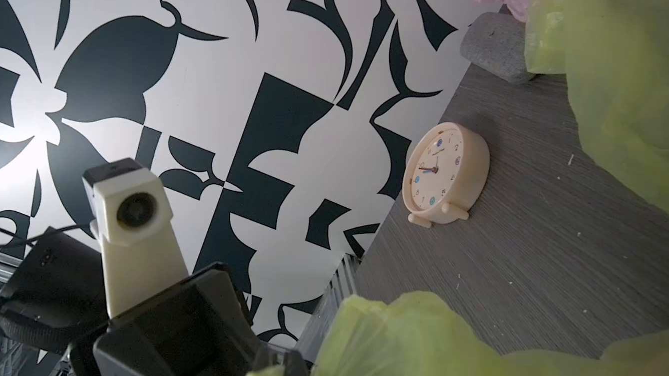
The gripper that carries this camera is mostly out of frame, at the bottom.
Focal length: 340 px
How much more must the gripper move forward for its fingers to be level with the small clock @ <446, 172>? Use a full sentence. Along the gripper's pointing direction, the small clock @ <446, 172> lies ahead of the fingertips by 31.5 cm.
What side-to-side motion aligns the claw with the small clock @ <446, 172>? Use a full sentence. Relative to the jaws, the side-to-side position of the small clock @ <446, 172> is 19.1 cm right.
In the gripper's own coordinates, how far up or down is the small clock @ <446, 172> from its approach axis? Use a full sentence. For the arm to point straight at the small clock @ <446, 172>, its up/down shift in the gripper's own frame is 9.8 cm down.
